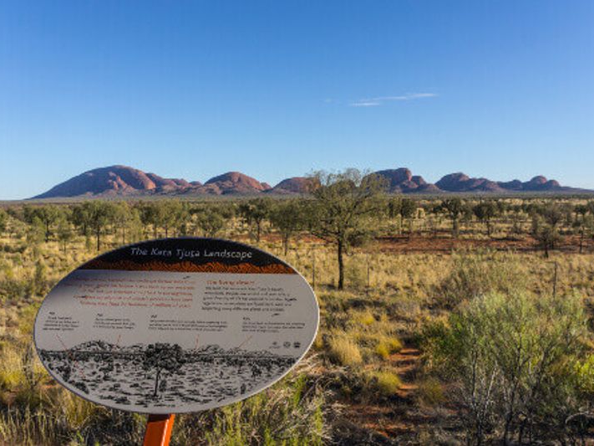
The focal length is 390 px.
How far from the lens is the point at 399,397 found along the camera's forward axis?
6953 mm

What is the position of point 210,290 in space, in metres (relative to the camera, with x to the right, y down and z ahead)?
(-0.66, 0.52, 3.01)

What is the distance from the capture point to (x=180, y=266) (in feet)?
10.4

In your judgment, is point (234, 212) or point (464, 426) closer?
point (464, 426)

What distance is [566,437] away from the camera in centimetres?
543

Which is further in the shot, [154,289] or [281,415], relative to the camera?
[281,415]

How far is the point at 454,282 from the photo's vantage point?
1494cm

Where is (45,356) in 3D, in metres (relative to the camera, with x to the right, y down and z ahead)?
(-1.73, 0.92, 2.72)

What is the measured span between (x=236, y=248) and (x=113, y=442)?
3043 millimetres

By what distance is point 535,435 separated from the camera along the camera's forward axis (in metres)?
5.50

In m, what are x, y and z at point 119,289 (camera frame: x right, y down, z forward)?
(-1.36, 0.51, 3.01)

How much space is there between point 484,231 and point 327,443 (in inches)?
1954

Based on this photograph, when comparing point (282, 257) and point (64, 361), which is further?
point (282, 257)

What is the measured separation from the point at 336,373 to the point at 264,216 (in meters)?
40.0

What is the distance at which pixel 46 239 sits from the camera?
41.2m

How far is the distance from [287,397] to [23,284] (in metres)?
15.9

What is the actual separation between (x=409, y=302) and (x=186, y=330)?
12.6 meters

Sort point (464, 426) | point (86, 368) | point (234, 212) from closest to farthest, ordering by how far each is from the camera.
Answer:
point (86, 368), point (464, 426), point (234, 212)

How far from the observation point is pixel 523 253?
30.9 m

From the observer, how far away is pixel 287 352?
2.69 m

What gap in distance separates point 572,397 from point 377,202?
14644 millimetres

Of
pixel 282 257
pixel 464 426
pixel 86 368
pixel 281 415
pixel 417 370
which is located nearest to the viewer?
pixel 86 368

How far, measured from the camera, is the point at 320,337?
996 centimetres
